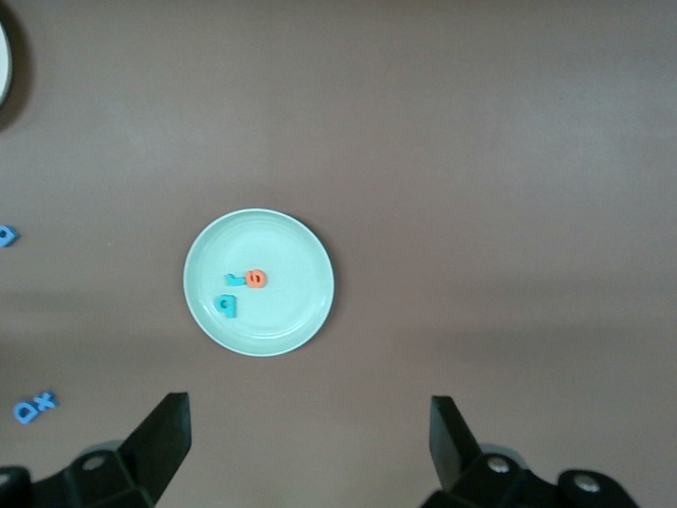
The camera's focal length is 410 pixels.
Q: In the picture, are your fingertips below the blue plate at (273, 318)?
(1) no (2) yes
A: 2
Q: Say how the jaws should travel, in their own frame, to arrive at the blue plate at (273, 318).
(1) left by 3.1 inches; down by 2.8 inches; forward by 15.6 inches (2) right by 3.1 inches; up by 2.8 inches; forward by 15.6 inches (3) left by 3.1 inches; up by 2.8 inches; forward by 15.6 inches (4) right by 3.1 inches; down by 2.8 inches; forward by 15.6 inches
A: 1
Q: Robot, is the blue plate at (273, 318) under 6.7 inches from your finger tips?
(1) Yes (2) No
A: 2
